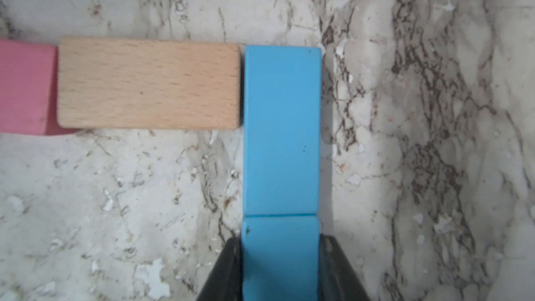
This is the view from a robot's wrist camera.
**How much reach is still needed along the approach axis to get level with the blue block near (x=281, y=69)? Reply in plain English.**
About 0.9 inches along the axis.

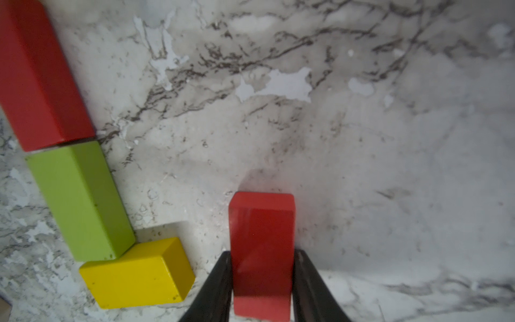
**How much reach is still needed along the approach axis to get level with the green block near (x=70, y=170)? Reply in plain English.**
About 0.5 inches along the axis.

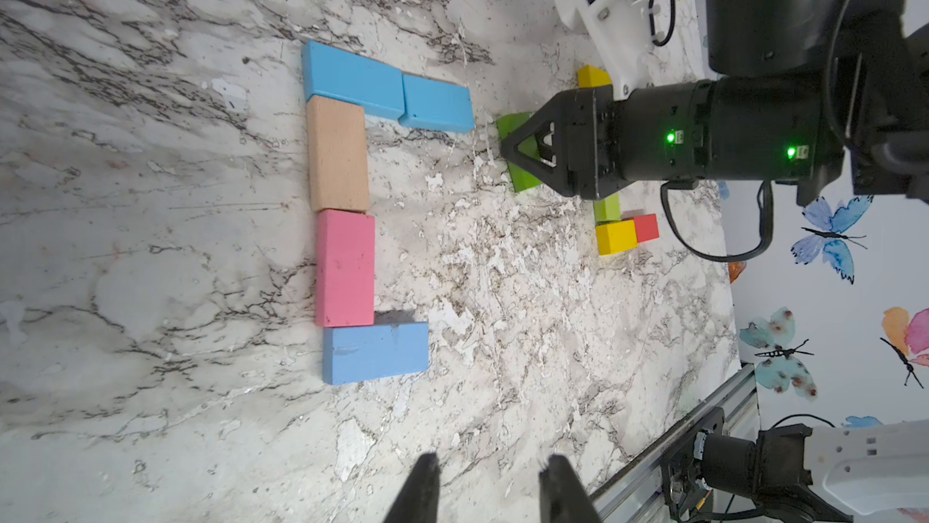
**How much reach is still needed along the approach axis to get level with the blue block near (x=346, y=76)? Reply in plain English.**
About 7.2 inches along the axis.

